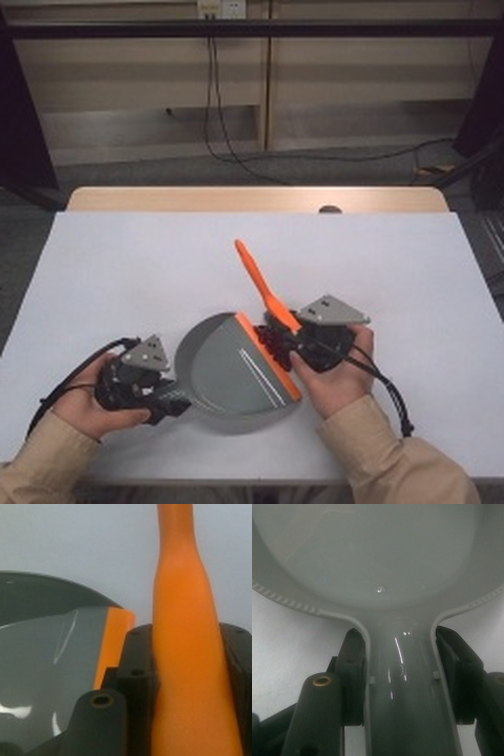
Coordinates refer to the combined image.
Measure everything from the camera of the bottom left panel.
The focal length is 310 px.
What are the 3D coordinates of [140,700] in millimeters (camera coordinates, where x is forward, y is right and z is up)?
(76, 4, -17)

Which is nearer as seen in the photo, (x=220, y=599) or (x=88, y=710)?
(x=88, y=710)

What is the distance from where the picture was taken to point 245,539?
0.254 meters

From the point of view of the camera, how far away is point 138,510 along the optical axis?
295mm

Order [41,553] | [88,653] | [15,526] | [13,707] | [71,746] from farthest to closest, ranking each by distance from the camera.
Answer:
[15,526], [41,553], [88,653], [13,707], [71,746]

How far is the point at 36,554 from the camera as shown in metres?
0.252

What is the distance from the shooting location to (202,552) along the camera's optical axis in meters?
0.244

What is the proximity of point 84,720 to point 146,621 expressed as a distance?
13.3 cm

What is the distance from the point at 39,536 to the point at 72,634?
0.122 m

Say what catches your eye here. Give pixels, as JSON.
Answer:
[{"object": "brush handle", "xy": [186, 638]}]

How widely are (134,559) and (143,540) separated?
0.027 m

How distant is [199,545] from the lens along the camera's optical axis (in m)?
0.251

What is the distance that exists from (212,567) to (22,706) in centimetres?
15.9

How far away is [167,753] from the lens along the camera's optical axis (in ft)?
0.228

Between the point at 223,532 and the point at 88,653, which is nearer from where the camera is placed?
the point at 88,653

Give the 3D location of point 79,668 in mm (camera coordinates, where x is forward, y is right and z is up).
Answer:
(172, -24, -21)

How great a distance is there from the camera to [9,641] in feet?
0.618

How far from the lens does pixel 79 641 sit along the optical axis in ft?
0.608
